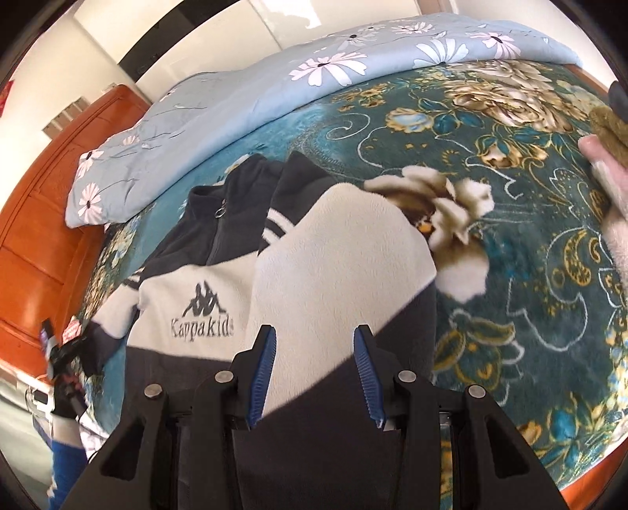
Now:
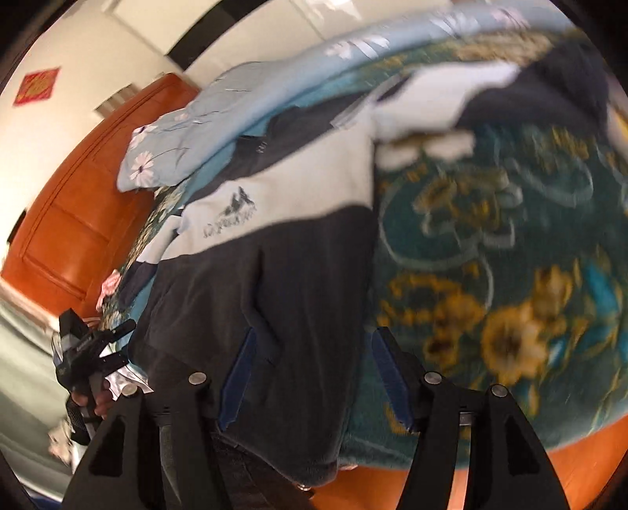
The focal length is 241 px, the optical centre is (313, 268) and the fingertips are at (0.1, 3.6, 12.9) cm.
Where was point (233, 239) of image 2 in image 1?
[211, 359]
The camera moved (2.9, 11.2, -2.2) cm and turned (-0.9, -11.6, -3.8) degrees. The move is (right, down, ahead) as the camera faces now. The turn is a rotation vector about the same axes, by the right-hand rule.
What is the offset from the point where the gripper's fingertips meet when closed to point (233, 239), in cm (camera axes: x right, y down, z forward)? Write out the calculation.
In image 1: (211, 359)
Lens distortion: too large to triangulate
Depth by eye ≈ 24.5 cm
Right of the camera ≈ -8.5 cm
Down from the camera ≈ -3.0 cm
From the fingertips = (right, down, depth) - fingertips = (-8.5, -3.0, 24.5) - (0.1, 3.6, 12.9) = (-8.6, -6.6, 11.6) cm
Is that point where the fingertips would close? no
